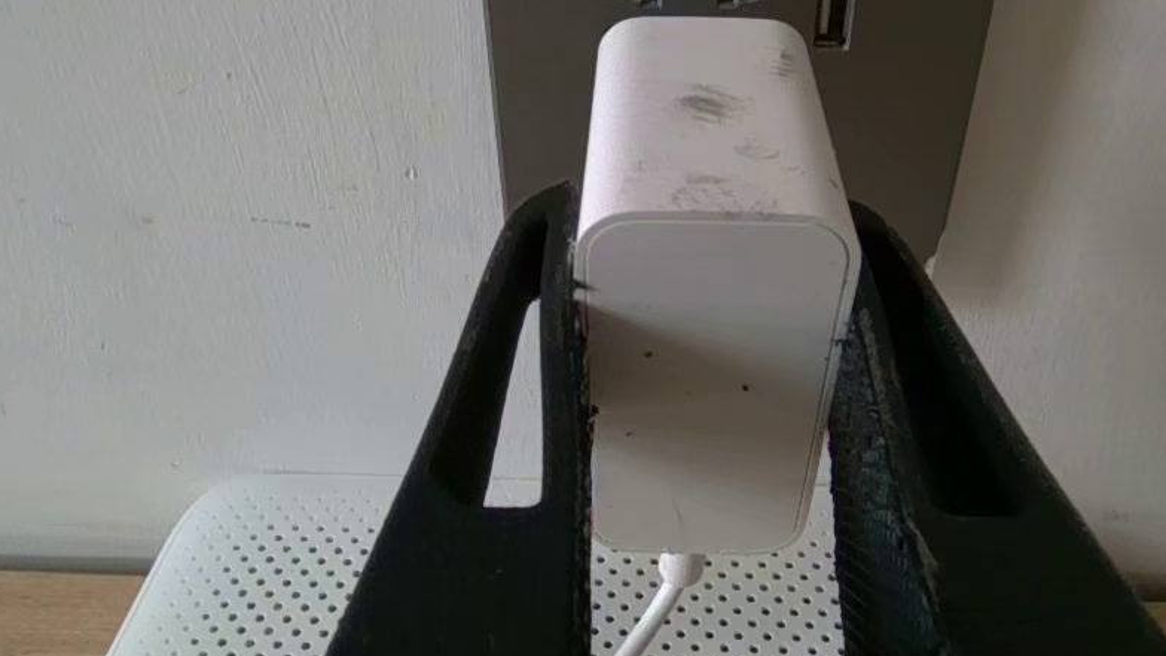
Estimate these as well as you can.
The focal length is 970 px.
Picture a shutter sliding down over the image from the top. Which gets covered first: the adapter or the white router?
the adapter
To make the white router's bounding box enclose the adapter as well, do you extend it on the left or right side?
right
If the white router started tipping sideways toward the dark grey wall socket, which side of the white router, right or left as the camera sees it, would need a brace?
right
Leaving out the nearer of the adapter and the dark grey wall socket to the camera, is the dark grey wall socket the one left?
yes
A curtain is raised over the photo from its bottom edge. Which of the adapter or the white router gets covered first?
the white router
With only the camera's flash lighting them and equally reflective surfaces, which should I tell someone will look dimmer, the white router or the adapter?
the white router
